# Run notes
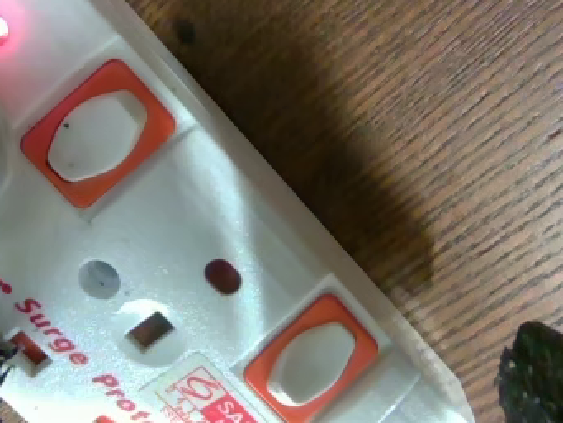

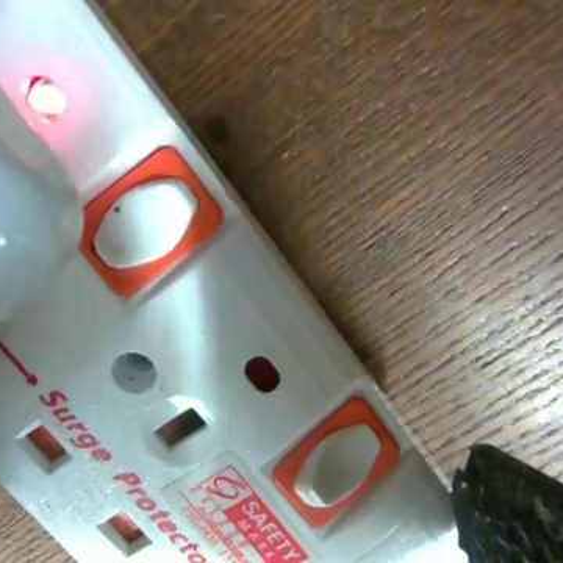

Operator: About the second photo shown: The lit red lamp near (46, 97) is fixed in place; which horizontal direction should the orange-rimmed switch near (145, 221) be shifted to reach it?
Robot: Left
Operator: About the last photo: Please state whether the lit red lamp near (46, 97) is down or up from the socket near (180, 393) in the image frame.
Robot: Up
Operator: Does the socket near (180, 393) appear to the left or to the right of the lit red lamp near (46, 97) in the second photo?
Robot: Right
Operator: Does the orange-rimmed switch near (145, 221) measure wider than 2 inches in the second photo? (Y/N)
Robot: N
